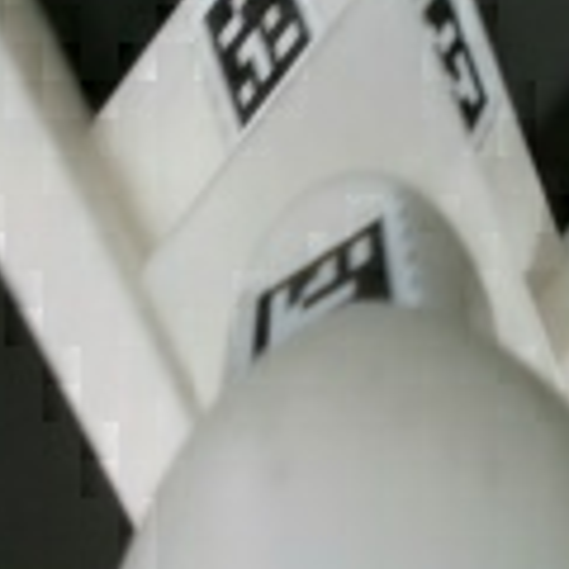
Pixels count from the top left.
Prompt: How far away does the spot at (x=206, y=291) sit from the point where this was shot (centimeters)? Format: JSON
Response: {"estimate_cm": 13.6}

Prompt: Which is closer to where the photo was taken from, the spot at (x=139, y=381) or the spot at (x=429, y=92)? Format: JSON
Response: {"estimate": "spot at (x=429, y=92)"}

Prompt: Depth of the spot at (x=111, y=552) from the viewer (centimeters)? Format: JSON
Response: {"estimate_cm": 21.7}

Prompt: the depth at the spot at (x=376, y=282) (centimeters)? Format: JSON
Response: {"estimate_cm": 8.6}

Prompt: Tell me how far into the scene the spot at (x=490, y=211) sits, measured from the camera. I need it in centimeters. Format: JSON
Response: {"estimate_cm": 13.4}

